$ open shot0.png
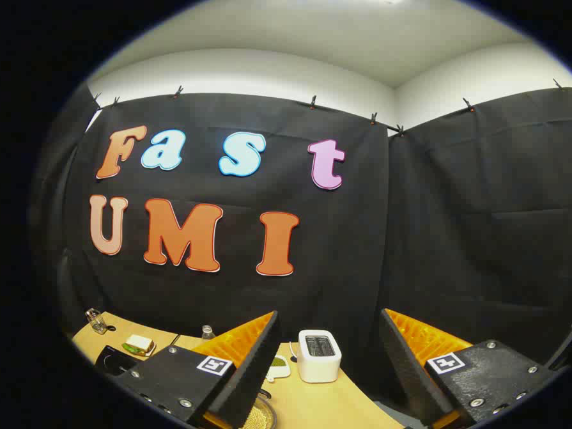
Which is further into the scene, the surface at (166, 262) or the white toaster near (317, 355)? The surface at (166, 262)
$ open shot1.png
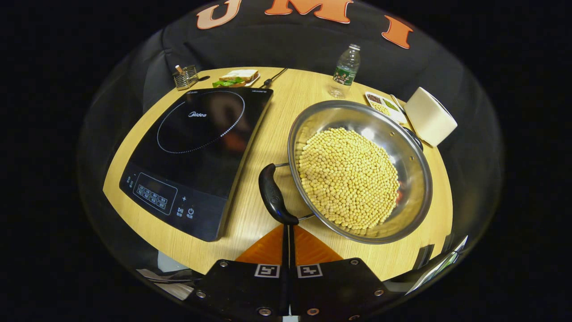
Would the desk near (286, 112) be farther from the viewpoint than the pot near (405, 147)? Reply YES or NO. YES
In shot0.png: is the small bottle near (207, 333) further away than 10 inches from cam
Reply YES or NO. YES
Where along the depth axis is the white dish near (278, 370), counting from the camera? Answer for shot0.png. 19.9 inches
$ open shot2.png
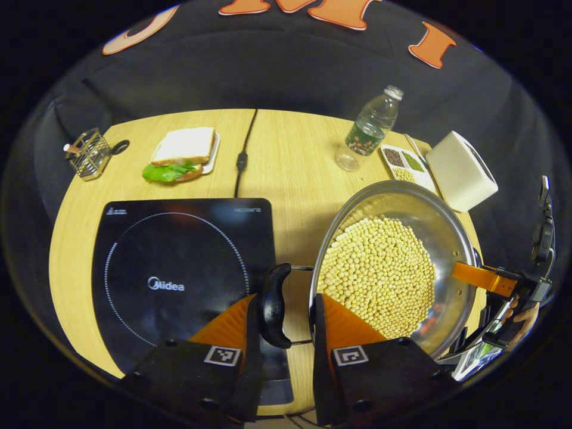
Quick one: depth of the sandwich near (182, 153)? 10.7 inches
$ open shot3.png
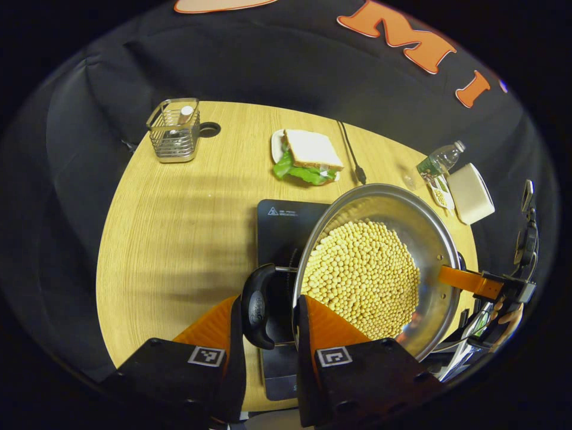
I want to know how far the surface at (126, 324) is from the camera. 5.6 inches
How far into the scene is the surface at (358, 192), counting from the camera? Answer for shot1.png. 8.2 inches
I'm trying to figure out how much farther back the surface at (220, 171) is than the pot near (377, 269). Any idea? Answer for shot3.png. 3.7 inches
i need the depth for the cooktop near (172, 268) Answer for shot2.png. 7.2 inches
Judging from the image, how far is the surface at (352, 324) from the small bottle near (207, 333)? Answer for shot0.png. 29.4 inches
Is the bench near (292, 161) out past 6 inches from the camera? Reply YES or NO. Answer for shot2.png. YES
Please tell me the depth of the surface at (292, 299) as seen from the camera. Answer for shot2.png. 8.8 inches
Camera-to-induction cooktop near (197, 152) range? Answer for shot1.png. 7.2 inches
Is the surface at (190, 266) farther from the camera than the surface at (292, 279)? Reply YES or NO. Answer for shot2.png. NO
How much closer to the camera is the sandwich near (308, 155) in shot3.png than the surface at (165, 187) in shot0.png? 17.9 inches
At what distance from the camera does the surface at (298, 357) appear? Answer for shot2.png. 7.1 inches
